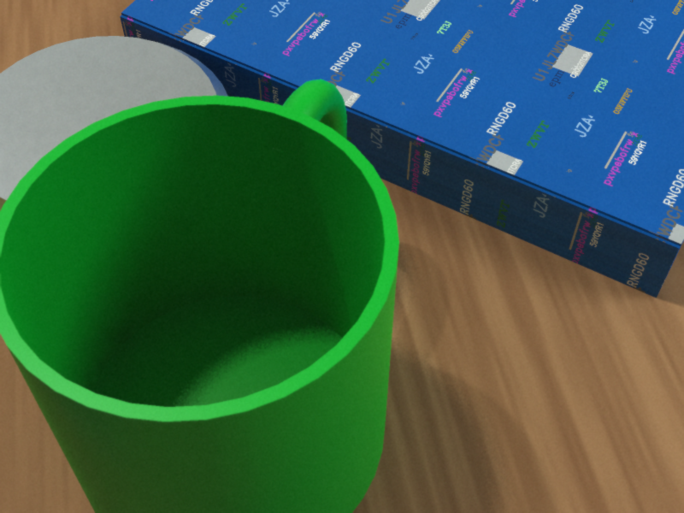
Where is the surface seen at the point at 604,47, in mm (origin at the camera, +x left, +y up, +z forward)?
(-89, 71, 325)

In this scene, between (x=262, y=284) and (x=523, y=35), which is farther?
(x=523, y=35)

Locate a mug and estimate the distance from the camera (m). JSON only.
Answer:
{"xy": [207, 304], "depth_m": 0.287}

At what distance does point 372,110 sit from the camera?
30.6cm

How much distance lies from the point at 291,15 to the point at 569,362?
15.4 centimetres

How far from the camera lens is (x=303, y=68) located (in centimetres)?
31.9

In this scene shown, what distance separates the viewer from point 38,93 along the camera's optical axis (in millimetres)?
298

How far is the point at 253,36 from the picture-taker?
1.078ft

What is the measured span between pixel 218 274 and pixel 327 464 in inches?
3.33

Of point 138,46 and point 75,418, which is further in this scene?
point 138,46

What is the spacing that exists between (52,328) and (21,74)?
0.107m

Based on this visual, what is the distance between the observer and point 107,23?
37.3cm

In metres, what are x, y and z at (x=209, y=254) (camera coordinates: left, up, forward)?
(0.038, 0.001, 0.272)

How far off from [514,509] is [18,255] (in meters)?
0.142

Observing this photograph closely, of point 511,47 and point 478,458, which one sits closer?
point 478,458

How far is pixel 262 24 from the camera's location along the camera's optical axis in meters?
0.332

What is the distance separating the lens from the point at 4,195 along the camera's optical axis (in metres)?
0.273

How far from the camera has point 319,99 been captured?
0.244 metres
